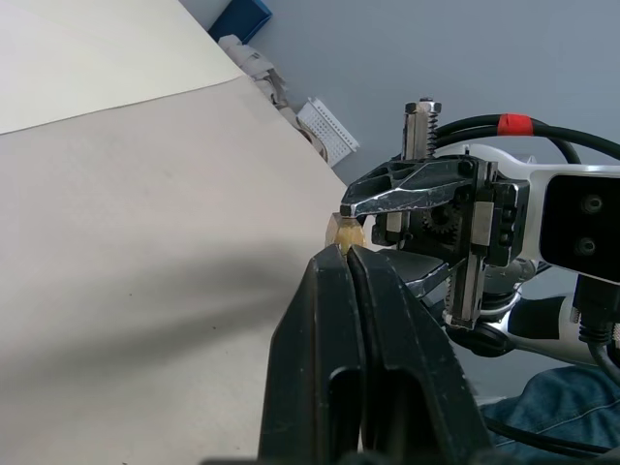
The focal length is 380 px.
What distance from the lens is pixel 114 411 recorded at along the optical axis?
0.19m

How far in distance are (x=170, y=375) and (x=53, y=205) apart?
124mm

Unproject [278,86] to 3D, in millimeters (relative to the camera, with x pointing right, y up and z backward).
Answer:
(-94, 443, -1143)

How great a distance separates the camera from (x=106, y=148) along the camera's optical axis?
290mm

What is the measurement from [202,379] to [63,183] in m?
0.15

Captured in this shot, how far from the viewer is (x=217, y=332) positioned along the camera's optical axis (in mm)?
266

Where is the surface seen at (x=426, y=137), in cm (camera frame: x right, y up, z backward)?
(5.0, 4.2, -16.5)

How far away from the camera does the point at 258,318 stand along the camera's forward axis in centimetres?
30.6

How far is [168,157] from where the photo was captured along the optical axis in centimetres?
34.5

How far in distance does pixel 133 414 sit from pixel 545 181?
222mm

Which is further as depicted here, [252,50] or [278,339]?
[252,50]

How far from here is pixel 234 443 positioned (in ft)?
0.73

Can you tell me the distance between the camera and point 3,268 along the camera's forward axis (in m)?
0.19

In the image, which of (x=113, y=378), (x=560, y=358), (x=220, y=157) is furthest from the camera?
(x=220, y=157)

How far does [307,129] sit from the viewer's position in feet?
3.96

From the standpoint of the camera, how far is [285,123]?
25.57 inches

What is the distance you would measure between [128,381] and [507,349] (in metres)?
0.32

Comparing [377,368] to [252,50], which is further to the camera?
[252,50]

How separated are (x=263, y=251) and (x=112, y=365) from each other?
0.19 meters

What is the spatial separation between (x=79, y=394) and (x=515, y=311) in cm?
34.7

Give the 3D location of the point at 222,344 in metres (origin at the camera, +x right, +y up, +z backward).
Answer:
(-0.060, -0.076, -0.263)

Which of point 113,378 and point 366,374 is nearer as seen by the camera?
point 366,374

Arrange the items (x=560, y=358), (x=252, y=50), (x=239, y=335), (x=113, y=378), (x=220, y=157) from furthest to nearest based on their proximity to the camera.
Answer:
(x=252, y=50)
(x=220, y=157)
(x=560, y=358)
(x=239, y=335)
(x=113, y=378)
